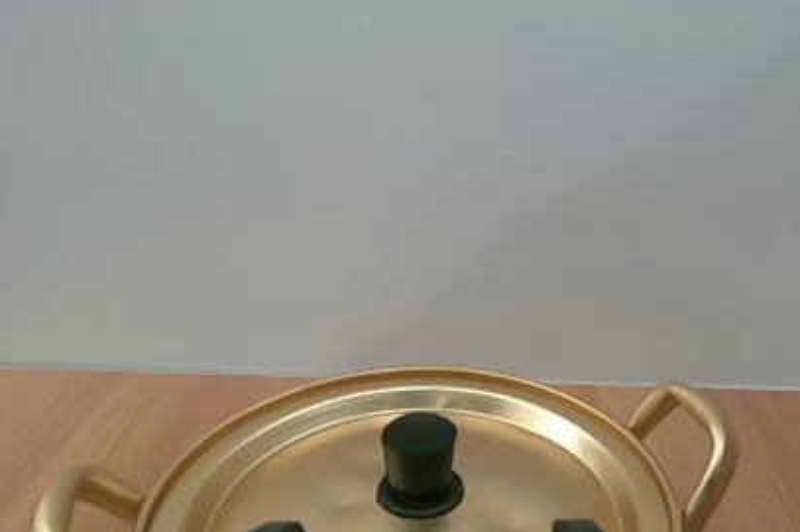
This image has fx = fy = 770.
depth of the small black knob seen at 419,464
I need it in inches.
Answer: 8.9 in.
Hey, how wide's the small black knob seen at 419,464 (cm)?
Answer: 2.1 cm.
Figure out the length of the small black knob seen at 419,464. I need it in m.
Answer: 0.032 m.
